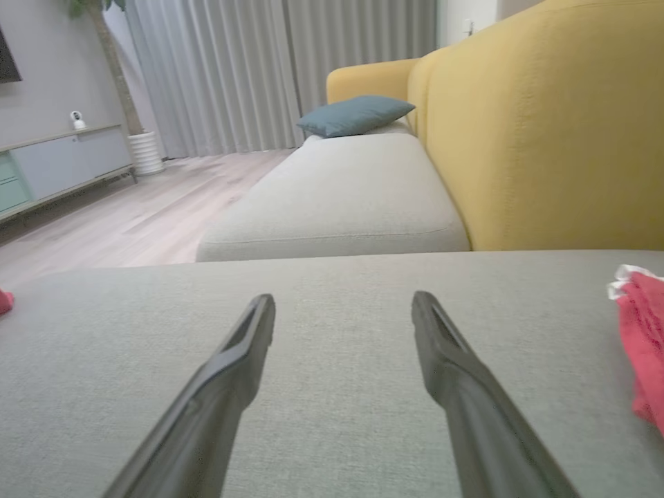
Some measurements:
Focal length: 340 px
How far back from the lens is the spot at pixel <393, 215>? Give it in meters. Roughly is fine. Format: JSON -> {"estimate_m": 0.66}
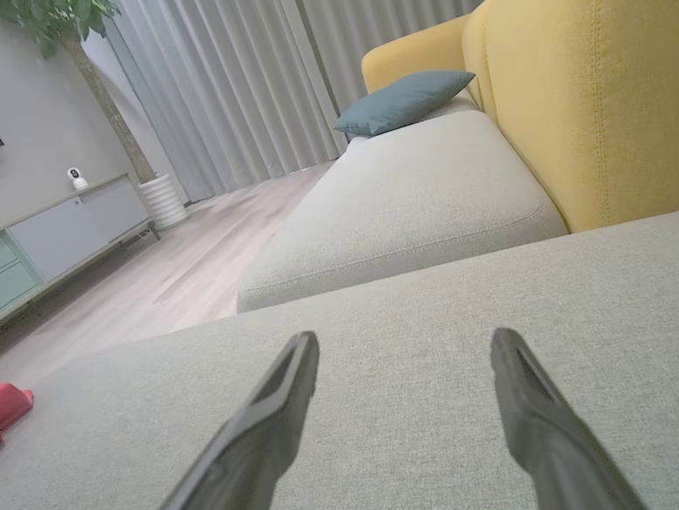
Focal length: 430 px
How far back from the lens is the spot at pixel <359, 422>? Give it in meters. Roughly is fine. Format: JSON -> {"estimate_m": 0.27}
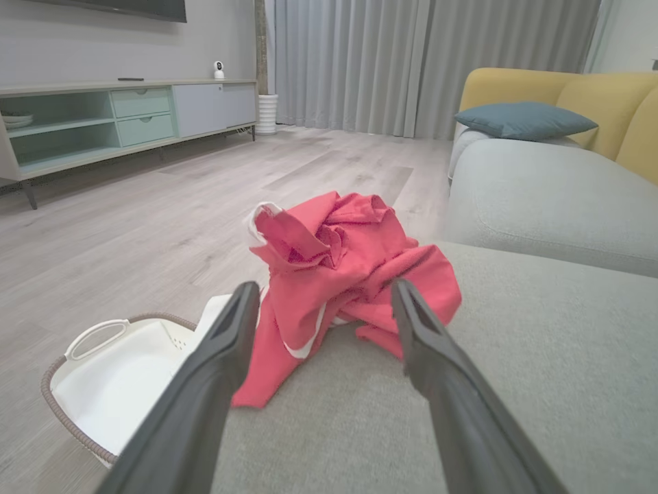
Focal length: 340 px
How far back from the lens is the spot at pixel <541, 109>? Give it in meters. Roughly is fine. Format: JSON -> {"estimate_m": 1.64}
